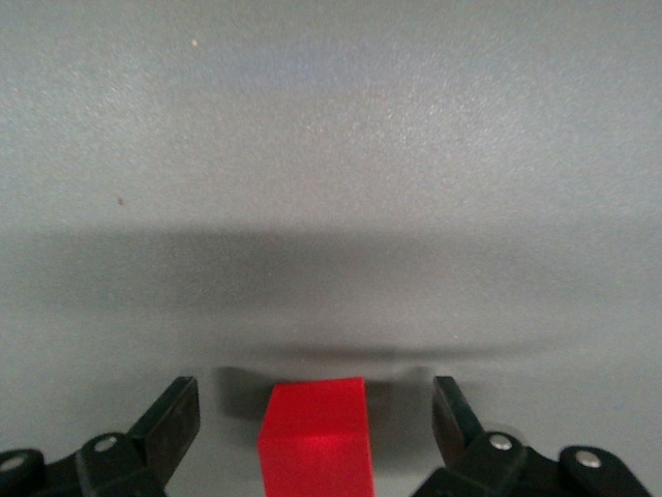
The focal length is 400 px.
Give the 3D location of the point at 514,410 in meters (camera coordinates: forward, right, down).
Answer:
(0.157, 0.072, 0.063)

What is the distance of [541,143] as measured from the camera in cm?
14.0

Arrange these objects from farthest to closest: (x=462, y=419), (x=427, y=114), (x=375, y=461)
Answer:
1. (x=375, y=461)
2. (x=427, y=114)
3. (x=462, y=419)

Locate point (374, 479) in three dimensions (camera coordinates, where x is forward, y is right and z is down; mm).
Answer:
(163, 17, 94)

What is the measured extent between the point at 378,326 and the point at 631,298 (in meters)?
0.096

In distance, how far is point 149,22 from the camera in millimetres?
133

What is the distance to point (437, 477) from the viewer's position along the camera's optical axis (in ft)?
0.275

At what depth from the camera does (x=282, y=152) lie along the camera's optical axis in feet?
0.461

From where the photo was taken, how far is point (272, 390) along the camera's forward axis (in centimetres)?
15.1

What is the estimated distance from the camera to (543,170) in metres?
0.141

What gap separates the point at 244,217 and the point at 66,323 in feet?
0.266

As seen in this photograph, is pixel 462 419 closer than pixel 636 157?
Yes

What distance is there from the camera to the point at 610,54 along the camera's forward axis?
13.5 cm

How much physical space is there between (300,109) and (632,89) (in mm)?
115

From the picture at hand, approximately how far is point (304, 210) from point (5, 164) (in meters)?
0.108

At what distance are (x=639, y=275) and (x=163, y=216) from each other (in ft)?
0.581

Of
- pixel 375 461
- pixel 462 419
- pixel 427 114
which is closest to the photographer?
pixel 462 419

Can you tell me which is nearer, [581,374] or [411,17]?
[411,17]

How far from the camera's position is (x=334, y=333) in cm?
15.2

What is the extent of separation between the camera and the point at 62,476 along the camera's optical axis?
10.0cm

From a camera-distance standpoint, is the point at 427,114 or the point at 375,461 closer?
the point at 427,114

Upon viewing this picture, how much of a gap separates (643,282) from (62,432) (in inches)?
9.22

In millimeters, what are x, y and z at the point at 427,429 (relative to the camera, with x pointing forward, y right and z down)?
(159, 37, 71)
